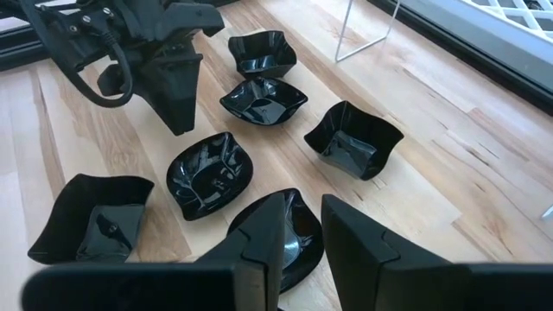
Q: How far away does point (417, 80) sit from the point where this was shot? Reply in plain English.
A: Somewhere near 407 mm.
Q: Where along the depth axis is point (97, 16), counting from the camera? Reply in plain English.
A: I'd say 220 mm.
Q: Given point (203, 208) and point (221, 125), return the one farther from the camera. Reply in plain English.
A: That's point (221, 125).
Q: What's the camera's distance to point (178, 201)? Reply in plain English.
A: It's roughly 276 mm from the lens.
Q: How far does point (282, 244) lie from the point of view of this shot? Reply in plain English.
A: 89 mm, roughly.
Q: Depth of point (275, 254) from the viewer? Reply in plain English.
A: Roughly 72 mm from the viewpoint.
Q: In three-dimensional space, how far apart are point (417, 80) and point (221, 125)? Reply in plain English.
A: Approximately 291 mm.
